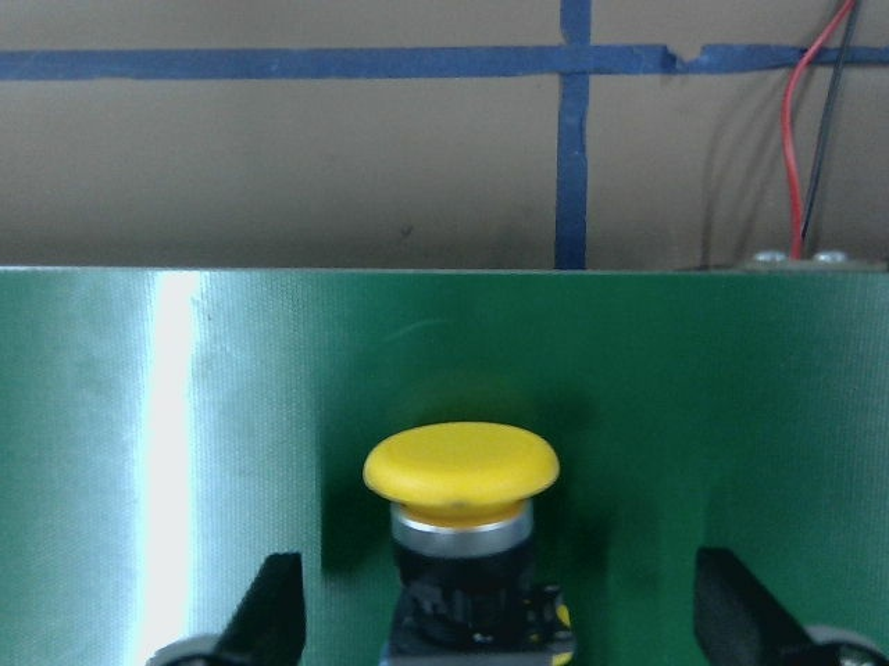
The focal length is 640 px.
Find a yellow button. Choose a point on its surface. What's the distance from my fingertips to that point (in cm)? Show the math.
Where the fingertips would meet: pixel (496, 570), depth ≈ 16.0 cm
Yellow button: pixel (452, 472), depth ≈ 13.2 cm
Forward = object depth - fingertip depth = 13.2 - 16.0 = -2.8 cm
Right of the fingertips ≈ -1.1 cm
Down from the fingertips ≈ -3.0 cm
Straight-line distance = √(forward² + right² + down²) = √((-2.8)² + (-1.1)² + (-3.0)²) = 4.2 cm
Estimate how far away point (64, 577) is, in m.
0.157
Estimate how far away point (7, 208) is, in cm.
22.4
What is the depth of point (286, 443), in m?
0.154
